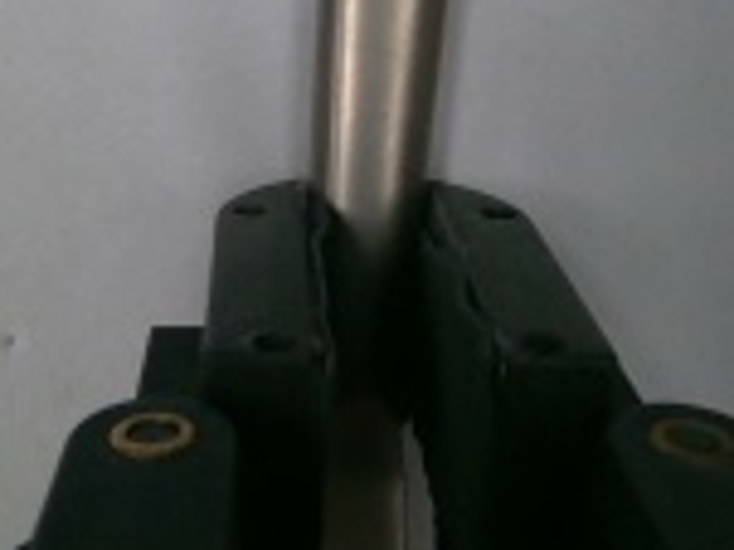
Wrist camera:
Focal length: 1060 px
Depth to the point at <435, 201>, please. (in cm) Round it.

9 cm

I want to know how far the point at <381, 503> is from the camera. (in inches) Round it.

4 in

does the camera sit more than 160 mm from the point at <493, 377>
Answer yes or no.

No

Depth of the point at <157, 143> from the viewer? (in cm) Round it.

10 cm

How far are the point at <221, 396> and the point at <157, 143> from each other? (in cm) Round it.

4 cm

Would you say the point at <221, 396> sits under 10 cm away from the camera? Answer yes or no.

Yes

